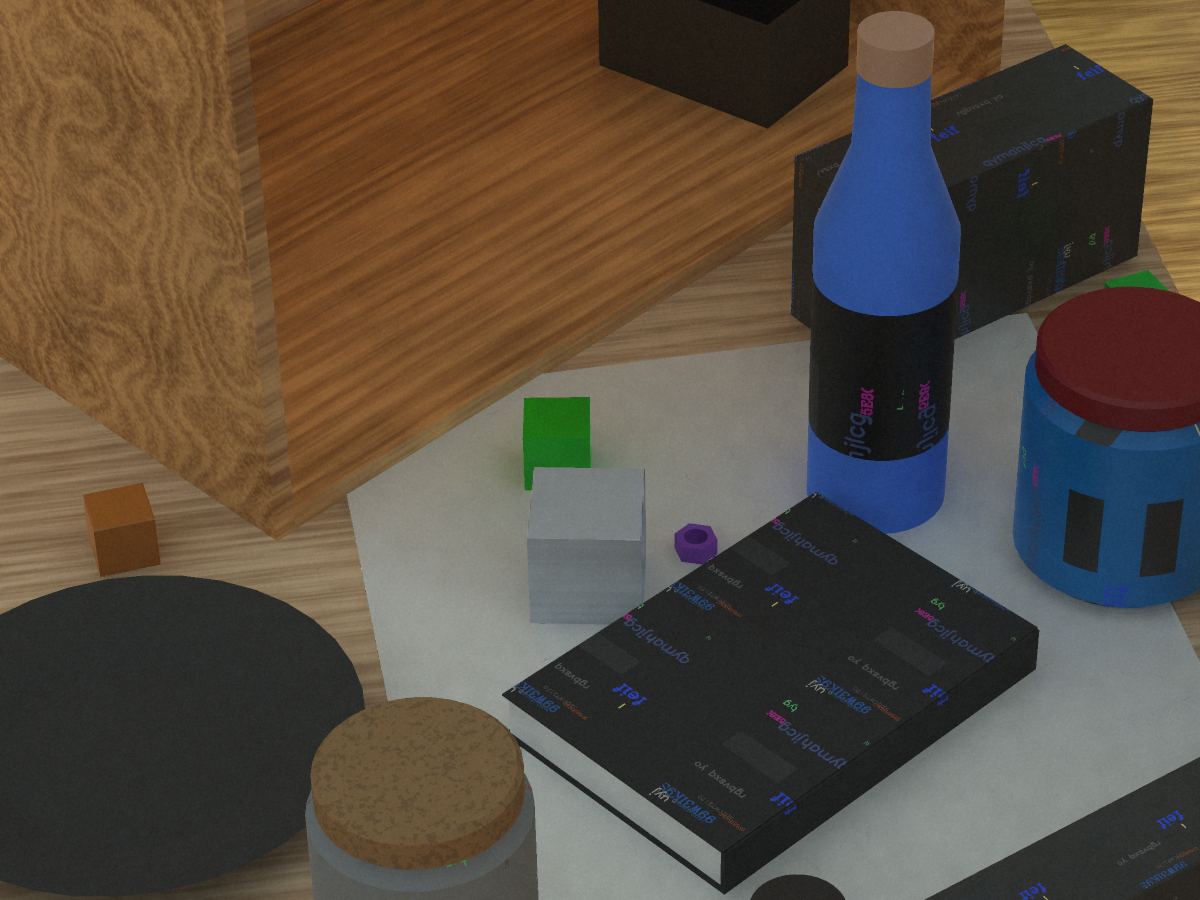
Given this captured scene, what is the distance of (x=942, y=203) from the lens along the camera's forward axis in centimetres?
131.8

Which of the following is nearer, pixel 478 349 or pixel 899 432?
pixel 899 432

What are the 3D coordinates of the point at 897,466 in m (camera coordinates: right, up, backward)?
(0.125, -0.007, -1.378)

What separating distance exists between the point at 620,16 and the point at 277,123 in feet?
0.595

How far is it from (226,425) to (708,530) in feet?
0.687

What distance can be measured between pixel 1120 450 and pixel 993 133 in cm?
23.1

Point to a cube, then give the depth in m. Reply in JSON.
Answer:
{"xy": [586, 544], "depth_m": 1.331}

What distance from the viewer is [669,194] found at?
1.591m

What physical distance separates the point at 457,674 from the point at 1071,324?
0.945ft

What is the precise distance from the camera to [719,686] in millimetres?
1294

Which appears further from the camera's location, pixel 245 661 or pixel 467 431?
pixel 467 431

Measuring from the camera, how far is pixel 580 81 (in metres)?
1.674

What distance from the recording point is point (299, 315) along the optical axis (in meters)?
1.518

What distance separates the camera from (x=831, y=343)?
1.350 metres

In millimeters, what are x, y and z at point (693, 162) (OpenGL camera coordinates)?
(46, 142, -1613)

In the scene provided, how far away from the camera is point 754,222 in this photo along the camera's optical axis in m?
1.571

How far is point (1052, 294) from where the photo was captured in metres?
1.534

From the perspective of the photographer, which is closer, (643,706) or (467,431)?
(643,706)
